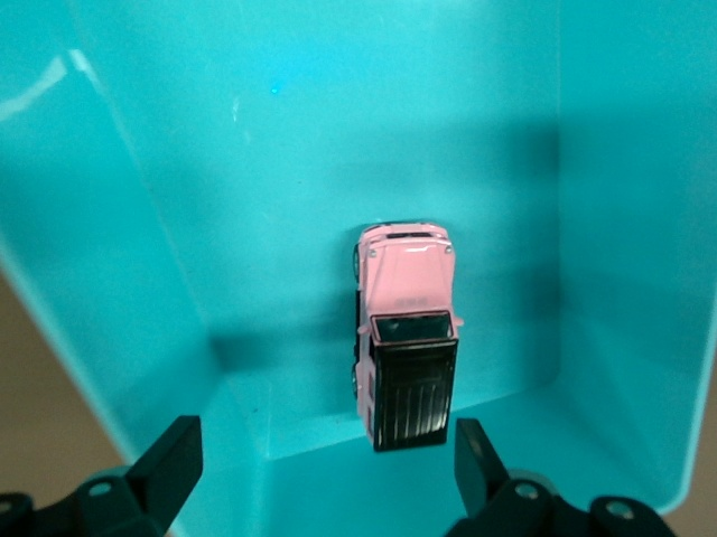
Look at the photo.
### Point to a turquoise bin, then give the depth in m. Write "missing" for anything that's not in the picture.
column 203, row 168, 0.216 m

### Roughly how far is the spot at pixel column 335, row 111 from the spot at pixel column 606, row 231 in the actual scene?
Around 0.153 m

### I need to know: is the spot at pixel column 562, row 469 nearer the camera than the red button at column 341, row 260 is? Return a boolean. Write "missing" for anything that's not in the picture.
missing

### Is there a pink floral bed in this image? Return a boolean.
False

